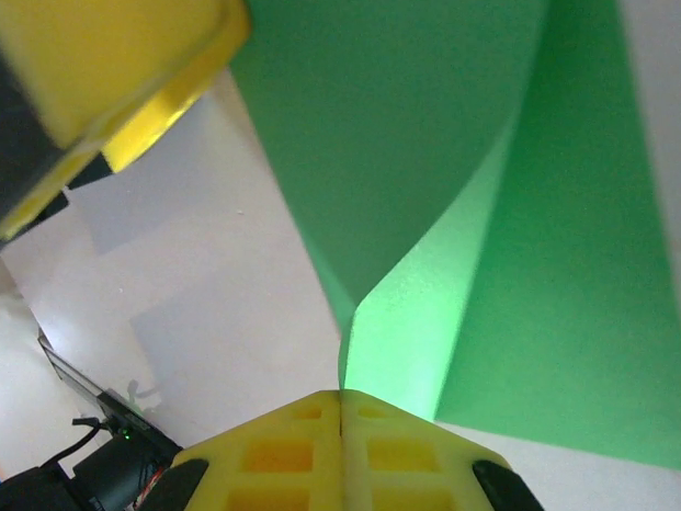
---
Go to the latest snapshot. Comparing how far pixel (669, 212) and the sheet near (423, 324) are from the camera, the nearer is pixel (669, 212).
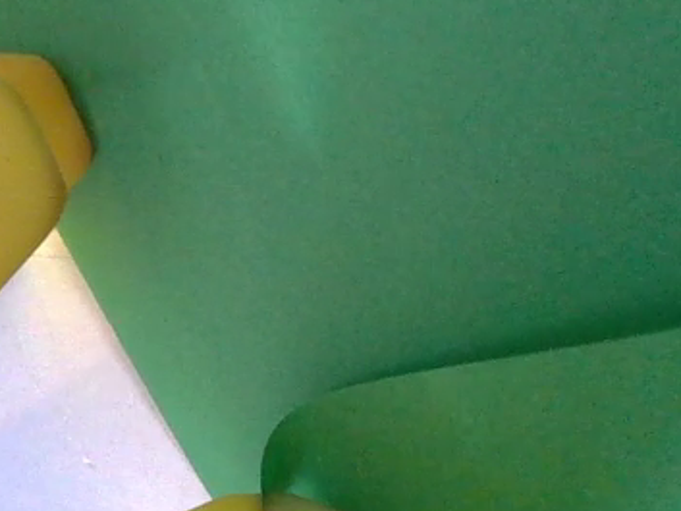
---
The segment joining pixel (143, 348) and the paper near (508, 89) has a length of 3 inches.
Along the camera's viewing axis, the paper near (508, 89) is 2 inches out.
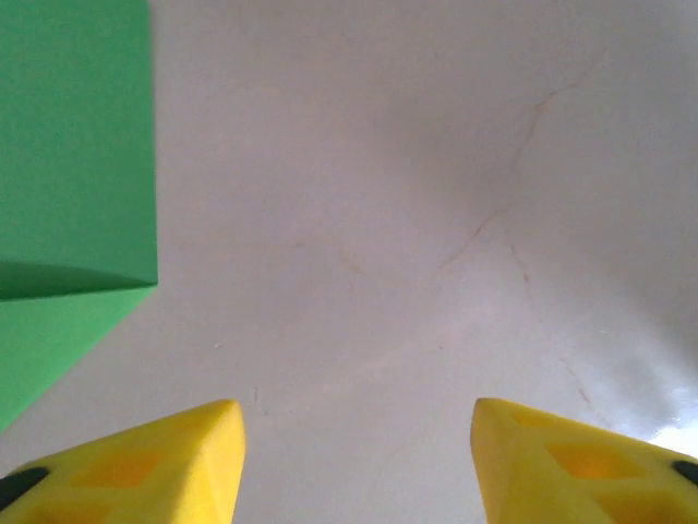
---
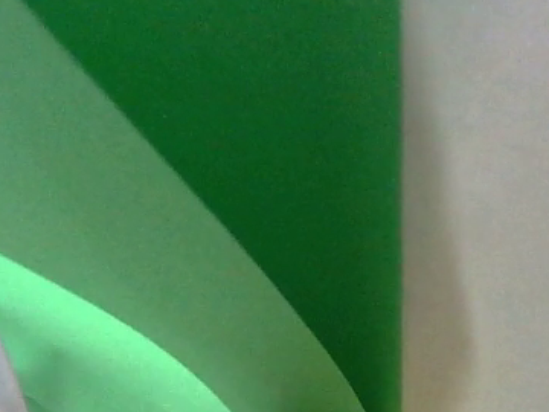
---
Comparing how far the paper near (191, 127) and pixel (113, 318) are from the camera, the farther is pixel (113, 318).
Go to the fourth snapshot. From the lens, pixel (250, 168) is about 3 inches away.
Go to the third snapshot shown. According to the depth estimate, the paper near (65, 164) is 6 inches from the camera.
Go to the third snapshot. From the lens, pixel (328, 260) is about 7 inches away.
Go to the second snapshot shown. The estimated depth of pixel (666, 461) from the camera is 2 inches.
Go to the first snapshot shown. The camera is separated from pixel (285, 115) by 5 inches.
